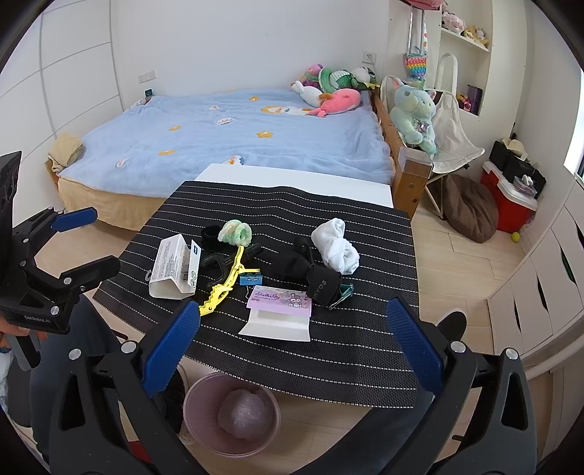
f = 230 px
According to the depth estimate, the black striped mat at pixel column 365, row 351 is 7.7 inches from the camera.
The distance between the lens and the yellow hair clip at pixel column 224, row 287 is 9.2 inches.
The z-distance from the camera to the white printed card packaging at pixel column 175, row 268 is 8.7 inches.
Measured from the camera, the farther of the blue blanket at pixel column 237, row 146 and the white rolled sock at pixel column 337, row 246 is the blue blanket.
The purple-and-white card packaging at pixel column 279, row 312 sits 8.3 inches from the camera.
